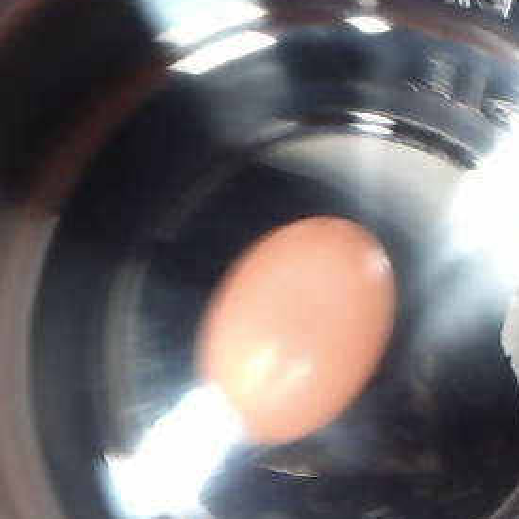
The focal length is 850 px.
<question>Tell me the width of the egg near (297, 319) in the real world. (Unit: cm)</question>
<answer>5.4 cm</answer>
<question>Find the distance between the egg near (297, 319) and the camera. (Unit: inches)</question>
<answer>8.0 in</answer>
